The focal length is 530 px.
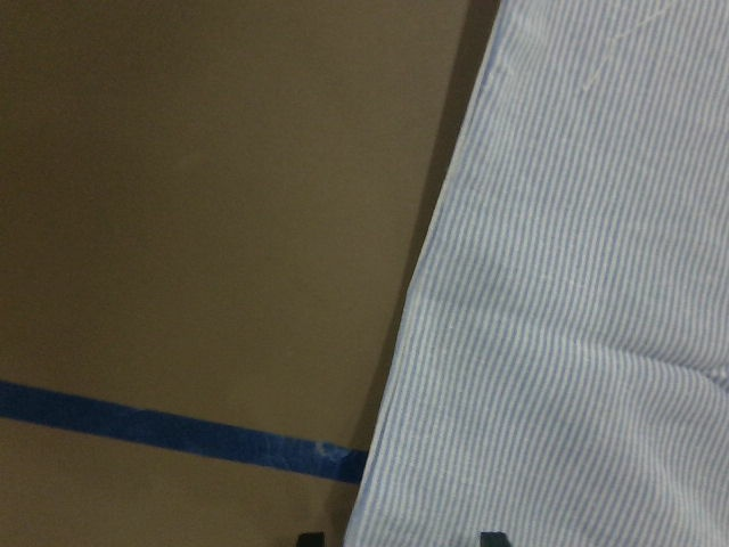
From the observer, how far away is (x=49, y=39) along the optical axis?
147 mm

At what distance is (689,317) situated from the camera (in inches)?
6.55

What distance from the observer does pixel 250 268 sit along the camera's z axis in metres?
0.15

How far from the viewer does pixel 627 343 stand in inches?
6.56

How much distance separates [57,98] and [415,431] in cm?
14.0

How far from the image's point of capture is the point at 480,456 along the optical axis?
0.16 meters

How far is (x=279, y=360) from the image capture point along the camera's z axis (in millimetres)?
155

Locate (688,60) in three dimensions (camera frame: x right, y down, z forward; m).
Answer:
(0.104, -0.069, 0.170)

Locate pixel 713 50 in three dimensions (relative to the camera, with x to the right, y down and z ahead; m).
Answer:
(0.112, -0.073, 0.170)

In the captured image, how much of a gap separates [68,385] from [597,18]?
0.19 meters

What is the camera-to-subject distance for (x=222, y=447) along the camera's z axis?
0.504 feet

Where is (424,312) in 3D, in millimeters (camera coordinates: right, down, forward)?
(18, 11, 160)

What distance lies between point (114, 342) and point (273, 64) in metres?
0.09

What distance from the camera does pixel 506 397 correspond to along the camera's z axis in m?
0.16

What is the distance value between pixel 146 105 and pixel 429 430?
0.412ft

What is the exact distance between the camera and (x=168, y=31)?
0.494 ft

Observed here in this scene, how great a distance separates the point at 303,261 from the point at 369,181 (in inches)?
1.22

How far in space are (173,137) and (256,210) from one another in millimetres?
31
